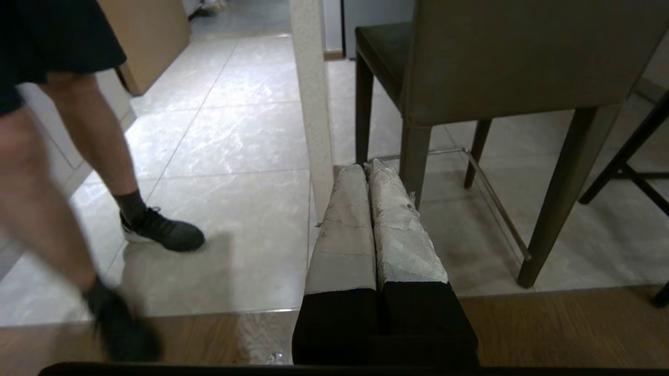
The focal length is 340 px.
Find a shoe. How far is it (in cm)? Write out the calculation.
Pixel: (180, 236)
Opposite edges: (120, 219), (204, 238)
Size in pixels = √((204 − 120)² + (238 − 219)²) = 86 px
Physical size ≈ 25.0 cm
Distance from the camera = focal length × physical size ÷ size in pixels = 340 × 25.0 ÷ 86 = 98.8 cm
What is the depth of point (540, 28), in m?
0.44
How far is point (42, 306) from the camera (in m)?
0.93
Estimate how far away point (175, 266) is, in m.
1.01
